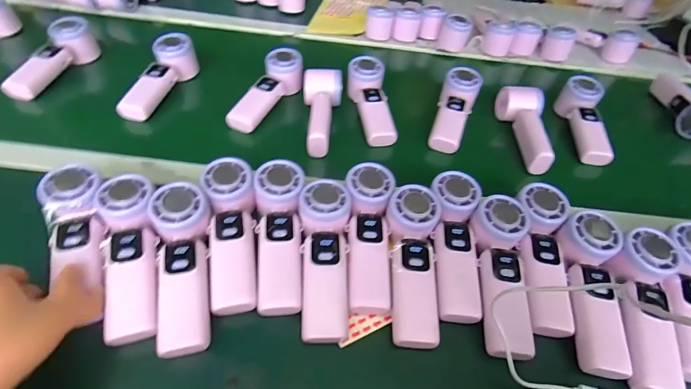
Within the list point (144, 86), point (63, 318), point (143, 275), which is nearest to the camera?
point (63, 318)

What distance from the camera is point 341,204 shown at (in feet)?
1.323

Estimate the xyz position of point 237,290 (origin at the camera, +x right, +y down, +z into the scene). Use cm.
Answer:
(-10.4, 9.2, 36.3)

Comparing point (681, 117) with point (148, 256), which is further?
point (681, 117)

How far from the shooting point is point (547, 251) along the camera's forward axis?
40.7 centimetres

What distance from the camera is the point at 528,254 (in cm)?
40.4

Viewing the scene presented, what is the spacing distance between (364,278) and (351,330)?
51mm

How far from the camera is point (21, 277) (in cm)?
34.5

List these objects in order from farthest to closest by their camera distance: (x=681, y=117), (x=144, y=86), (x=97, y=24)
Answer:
(x=97, y=24), (x=681, y=117), (x=144, y=86)

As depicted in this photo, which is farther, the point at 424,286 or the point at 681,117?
the point at 681,117

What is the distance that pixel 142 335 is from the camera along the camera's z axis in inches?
12.95

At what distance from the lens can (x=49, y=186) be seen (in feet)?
1.255

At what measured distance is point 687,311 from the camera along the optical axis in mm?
374

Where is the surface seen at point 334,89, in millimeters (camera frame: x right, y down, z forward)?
(-17, -163, 580)

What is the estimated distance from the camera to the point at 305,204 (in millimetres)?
401

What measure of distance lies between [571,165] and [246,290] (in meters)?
0.527

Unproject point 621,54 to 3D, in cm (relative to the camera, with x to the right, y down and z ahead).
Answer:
(59.3, -30.1, 80.8)

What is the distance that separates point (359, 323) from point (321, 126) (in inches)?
10.76

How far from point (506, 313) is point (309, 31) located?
0.655m

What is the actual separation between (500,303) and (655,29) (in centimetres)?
102.5

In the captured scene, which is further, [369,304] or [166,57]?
[166,57]

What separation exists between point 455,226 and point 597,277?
0.149 m

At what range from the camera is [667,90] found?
703 mm
